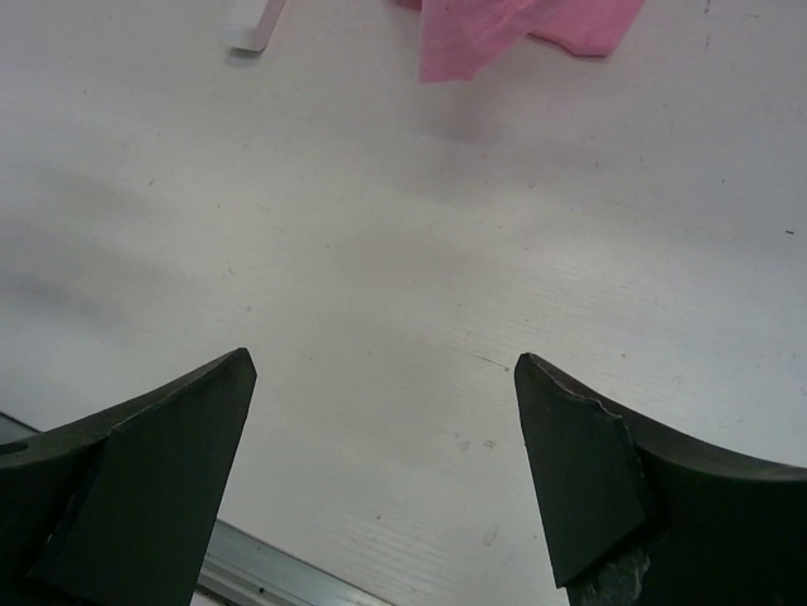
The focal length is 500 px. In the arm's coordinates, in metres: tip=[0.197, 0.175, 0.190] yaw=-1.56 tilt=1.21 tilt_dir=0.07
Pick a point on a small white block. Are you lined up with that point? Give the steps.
Small white block: at (247, 30)
Where the gripper would land, going straight down: (438, 420)
Error right in the picture ≈ -0.148 m
Error up in the picture ≈ 0.311 m
Picture right, in the arm's axes = (cos(yaw), sin(yaw)) = (cos(-1.56), sin(-1.56)) = (0.011, -1.000)
Picture up, in the arm's axes = (-sin(yaw), cos(yaw)) = (1.000, 0.011)
Move = error right × picture right + error up × picture up = -0.148 × (0.011, -1.000) + 0.311 × (1.000, 0.011) = (0.309, 0.151) m
New position = tip + move = (0.197, 0.175) + (0.309, 0.151) = (0.506, 0.326) m
Distance to move = √(0.309² + 0.151²) = 0.344 m
Lined up (within 0.02 m)? 0.344 ≥ 0.02, so no
